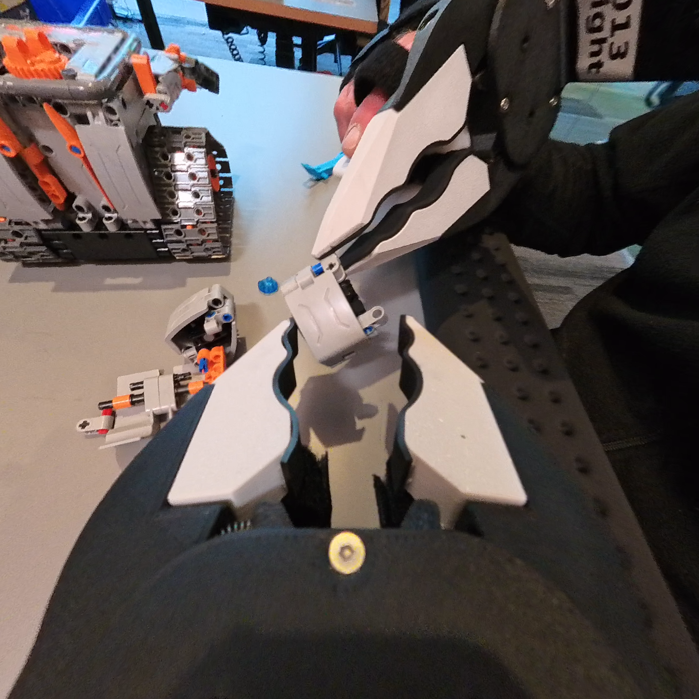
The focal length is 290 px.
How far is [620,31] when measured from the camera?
0.124 metres

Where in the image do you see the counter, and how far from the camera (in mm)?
(56,332), 200 mm

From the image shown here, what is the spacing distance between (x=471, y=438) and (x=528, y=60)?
0.176 metres

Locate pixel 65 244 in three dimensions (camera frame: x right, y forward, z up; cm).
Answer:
(-20.1, 20.8, 7.4)

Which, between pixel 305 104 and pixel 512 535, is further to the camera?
pixel 305 104

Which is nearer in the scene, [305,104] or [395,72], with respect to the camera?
[395,72]

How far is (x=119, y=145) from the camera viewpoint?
0.545 feet

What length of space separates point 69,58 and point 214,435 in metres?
0.255

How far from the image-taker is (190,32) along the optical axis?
8.189 feet

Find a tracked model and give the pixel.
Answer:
(106, 166)

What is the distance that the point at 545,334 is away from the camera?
0.225m

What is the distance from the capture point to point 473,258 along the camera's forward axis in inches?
10.22

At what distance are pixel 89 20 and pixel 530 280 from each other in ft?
5.401

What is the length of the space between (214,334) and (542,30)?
222 mm

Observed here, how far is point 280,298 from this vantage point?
0.238 m

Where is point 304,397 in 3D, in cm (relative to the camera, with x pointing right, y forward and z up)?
(-3.0, 19.7, -3.2)

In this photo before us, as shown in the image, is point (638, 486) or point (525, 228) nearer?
point (638, 486)

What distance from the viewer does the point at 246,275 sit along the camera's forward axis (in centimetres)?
24.7

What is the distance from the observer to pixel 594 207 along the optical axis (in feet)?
1.032
